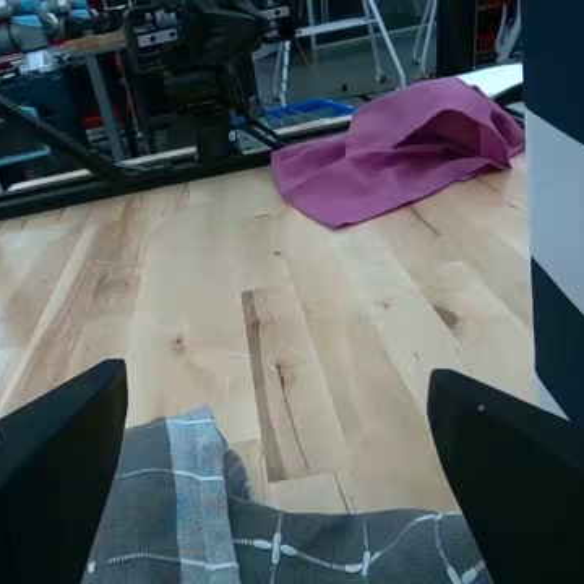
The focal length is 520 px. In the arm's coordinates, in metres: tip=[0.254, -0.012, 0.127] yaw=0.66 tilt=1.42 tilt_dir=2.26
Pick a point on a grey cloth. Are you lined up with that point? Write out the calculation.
Grey cloth: at (187, 532)
Where the gripper would land if lowered straight down: below the picture
Error right in the picture: about -0.047 m
Error up in the picture: about 0.038 m
Picture right, in the arm's axes = (cos(yaw), sin(yaw)) = (cos(0.66), sin(0.66)) = (0.790, 0.613)
Picture up, in the arm's axes = (-sin(yaw), cos(yaw)) = (-0.613, 0.790)
Move = error right * picture right + error up * picture up = -0.047 * (0.790, 0.613) + 0.038 * (-0.613, 0.790) = (-0.060, 0.001) m
Goal = tip + move = (0.254, -0.012) + (-0.060, 0.001) = (0.194, -0.011) m
Distance to move = sqrt((-0.060)^2 + 0.001^2) = 0.060 m
Lined up (within 0.02 m)? 0.060 >= 0.02, so no
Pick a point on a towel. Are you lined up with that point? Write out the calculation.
Towel: at (432, 135)
Where the gripper would land if lowered straight down: below the picture
Error right in the picture: about 0.164 m
Error up in the picture: about 0.409 m
Picture right, in the arm's axes = (cos(yaw), sin(yaw)) = (cos(0.66), sin(0.66)) = (0.790, 0.613)
Picture up, in the arm's axes = (-sin(yaw), cos(yaw)) = (-0.613, 0.790)
Move = error right * picture right + error up * picture up = 0.164 * (0.790, 0.613) + 0.409 * (-0.613, 0.790) = (-0.121, 0.424) m
Goal = tip + move = (0.254, -0.012) + (-0.121, 0.424) = (0.133, 0.412) m
Distance to move = sqrt((-0.121)^2 + 0.424^2) = 0.441 m
Lined up (within 0.02 m)? 0.441 >= 0.02, so no
